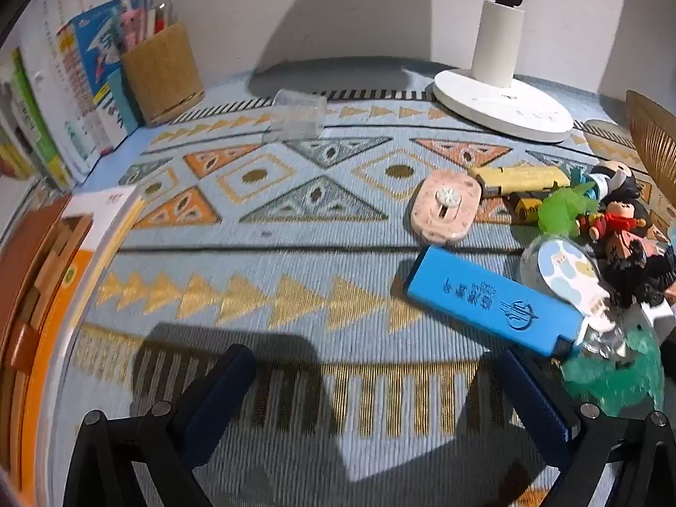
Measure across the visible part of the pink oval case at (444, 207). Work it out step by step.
Physical size ≈ 3.4 cm
Opposite edges: (416, 198), (474, 217)
Size in pixels = √((474 - 416)² + (217 - 198)²) = 61 px
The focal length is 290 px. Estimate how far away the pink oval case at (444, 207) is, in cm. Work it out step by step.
Depth = focal length · physical size / size in pixels = 290 · 3.4 / 61 = 16.2 cm
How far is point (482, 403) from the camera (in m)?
0.101
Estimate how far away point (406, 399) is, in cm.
10.4
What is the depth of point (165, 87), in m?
0.236
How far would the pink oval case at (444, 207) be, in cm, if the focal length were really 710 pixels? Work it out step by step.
Depth = focal length · physical size / size in pixels = 710 · 3.4 / 61 = 39.6 cm
